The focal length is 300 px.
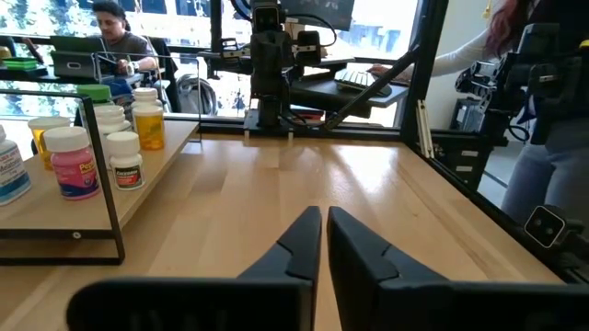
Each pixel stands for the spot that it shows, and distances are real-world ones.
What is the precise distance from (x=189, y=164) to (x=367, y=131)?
44.4 cm

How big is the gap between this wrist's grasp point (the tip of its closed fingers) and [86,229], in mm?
289

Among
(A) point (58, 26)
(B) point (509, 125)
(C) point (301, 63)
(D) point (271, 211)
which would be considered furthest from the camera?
(A) point (58, 26)

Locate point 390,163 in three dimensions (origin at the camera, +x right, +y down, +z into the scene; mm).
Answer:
(196, -10, 621)

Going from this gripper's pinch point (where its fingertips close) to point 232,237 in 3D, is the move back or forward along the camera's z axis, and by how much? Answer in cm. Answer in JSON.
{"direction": "forward", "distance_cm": 24.6}

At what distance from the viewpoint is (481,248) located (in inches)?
15.07

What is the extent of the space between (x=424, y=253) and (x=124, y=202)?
0.359 meters

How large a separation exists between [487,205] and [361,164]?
0.228 metres

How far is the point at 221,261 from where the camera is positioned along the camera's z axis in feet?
1.046

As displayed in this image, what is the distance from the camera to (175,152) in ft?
1.587

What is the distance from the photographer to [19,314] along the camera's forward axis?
0.791ft

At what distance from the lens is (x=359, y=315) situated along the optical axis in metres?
0.068

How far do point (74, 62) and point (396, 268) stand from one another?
2.076 meters

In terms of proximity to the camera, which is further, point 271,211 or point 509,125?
point 509,125

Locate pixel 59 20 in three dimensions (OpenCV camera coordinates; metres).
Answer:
(-1.819, -1.130, 2.256)

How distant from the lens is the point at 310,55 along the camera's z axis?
1.889ft

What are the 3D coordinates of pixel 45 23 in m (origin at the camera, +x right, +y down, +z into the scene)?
(-1.915, -1.104, 2.248)

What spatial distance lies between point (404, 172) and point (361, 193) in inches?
5.67

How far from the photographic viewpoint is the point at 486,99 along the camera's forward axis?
0.728 metres

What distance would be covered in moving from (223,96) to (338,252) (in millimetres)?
2485

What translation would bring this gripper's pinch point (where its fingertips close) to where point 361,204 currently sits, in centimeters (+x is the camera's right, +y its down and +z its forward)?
(8.8, 3.7, 34.6)

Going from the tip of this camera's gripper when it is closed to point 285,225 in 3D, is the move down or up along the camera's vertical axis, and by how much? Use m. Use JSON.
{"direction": "down", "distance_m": 0.056}

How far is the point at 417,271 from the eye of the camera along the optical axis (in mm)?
60

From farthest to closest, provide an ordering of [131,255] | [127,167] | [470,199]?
[470,199] > [127,167] > [131,255]

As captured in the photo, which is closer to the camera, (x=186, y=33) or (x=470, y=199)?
(x=470, y=199)

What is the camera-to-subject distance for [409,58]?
0.646 metres

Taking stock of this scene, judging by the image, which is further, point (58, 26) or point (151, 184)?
point (58, 26)
